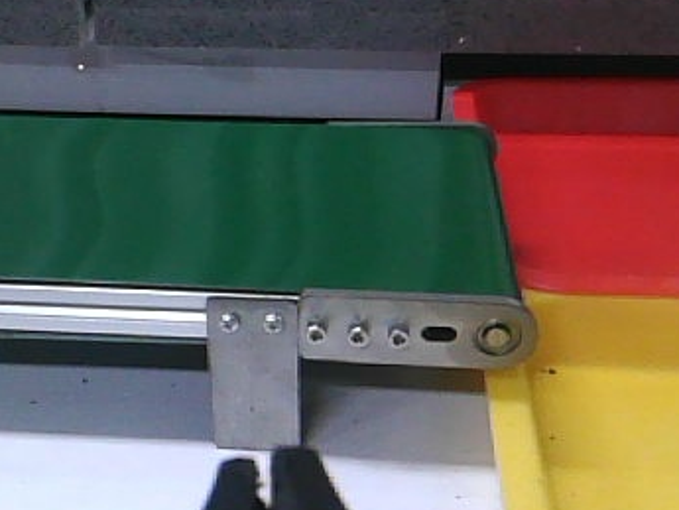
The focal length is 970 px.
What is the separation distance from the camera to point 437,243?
1.209 ft

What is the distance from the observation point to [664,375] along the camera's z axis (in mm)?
412

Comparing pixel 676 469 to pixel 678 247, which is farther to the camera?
pixel 678 247

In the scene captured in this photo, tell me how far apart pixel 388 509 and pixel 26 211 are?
0.607 feet

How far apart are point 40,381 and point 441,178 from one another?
0.192m

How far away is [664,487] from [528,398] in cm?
5.7

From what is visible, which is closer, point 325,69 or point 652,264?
point 652,264

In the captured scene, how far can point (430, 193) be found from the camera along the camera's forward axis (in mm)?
405

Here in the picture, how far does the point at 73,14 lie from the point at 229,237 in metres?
0.293

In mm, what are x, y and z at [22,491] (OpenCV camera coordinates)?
(-116, 87, 348)

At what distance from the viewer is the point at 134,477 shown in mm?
356

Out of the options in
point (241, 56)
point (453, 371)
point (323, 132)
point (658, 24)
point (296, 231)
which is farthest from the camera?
point (241, 56)

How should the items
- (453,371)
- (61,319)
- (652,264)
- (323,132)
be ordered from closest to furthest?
1. (61,319)
2. (453,371)
3. (323,132)
4. (652,264)

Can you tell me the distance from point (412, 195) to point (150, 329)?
125 millimetres

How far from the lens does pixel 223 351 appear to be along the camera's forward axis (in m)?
0.347

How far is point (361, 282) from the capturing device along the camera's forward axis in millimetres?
344

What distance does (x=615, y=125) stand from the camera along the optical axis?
0.624 m

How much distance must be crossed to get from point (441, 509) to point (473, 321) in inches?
2.68

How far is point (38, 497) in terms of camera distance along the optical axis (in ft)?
1.138

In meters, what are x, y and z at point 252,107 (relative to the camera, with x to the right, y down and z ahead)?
(-0.058, -0.098, 0.643)

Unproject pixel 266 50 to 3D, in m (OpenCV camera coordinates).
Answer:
(-0.046, -0.128, 0.606)

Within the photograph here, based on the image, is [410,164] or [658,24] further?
[658,24]

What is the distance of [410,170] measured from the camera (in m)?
0.424
